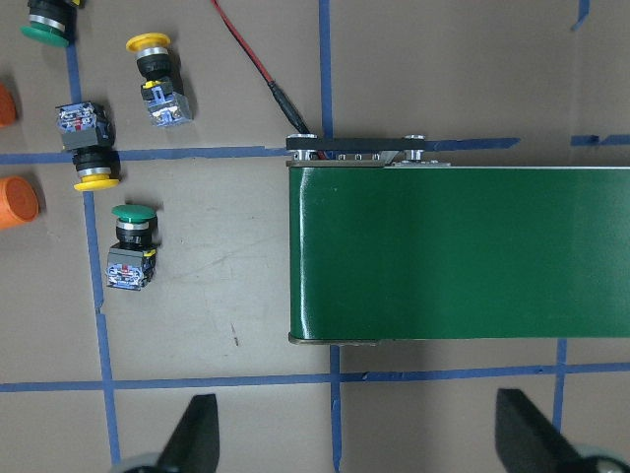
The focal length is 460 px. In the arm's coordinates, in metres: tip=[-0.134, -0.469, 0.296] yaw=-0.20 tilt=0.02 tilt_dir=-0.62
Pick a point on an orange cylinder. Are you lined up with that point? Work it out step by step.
Orange cylinder: at (18, 199)
Going straight down, the gripper lands at: (329, 272)
Gap right in the image ≈ -0.288 m
Gap up in the image ≈ 0.066 m
Image right, in the arm's axes = (cos(yaw), sin(yaw)) = (cos(-0.20), sin(-0.20)) = (0.980, -0.199)
Image up, in the arm's axes = (-sin(yaw), cos(yaw)) = (0.199, 0.980)
Move = gap right * image right + gap up * image up = -0.288 * (0.980, -0.199) + 0.066 * (0.199, 0.980) = (-0.269, 0.122) m
Goal = tip + move = (-0.134, -0.469) + (-0.269, 0.122) = (-0.403, -0.347) m
Distance to move = sqrt((-0.269)^2 + 0.122^2) = 0.295 m
Lined up (within 0.02 m)? 0.295 >= 0.02, so no
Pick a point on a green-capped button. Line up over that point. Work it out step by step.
Green-capped button: at (130, 214)
Going straight down, the gripper lands at: (329, 272)
Gap right in the image ≈ -0.183 m
Gap up in the image ≈ 0.051 m
Image right, in the arm's axes = (cos(yaw), sin(yaw)) = (cos(-0.20), sin(-0.20)) = (0.980, -0.199)
Image up, in the arm's axes = (-sin(yaw), cos(yaw)) = (0.199, 0.980)
Move = gap right * image right + gap up * image up = -0.183 * (0.980, -0.199) + 0.051 * (0.199, 0.980) = (-0.169, 0.086) m
Goal = tip + move = (-0.134, -0.469) + (-0.169, 0.086) = (-0.303, -0.383) m
Distance to move = sqrt((-0.169)^2 + 0.086^2) = 0.190 m
Lined up before moving (within 0.02 m)? 0.190 >= 0.02, so no
